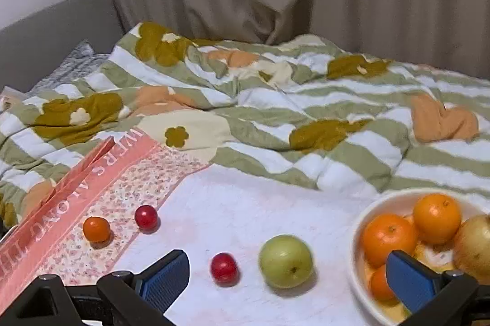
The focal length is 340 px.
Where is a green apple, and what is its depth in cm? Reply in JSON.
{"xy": [286, 261], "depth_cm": 31.3}
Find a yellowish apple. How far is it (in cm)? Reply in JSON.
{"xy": [487, 246], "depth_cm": 28.2}
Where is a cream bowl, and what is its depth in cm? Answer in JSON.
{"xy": [356, 258], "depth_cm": 32.8}
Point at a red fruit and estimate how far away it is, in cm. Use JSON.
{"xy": [225, 267], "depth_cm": 33.4}
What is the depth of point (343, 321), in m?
0.302
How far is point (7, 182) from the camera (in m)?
0.796
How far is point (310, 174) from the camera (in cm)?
69.3
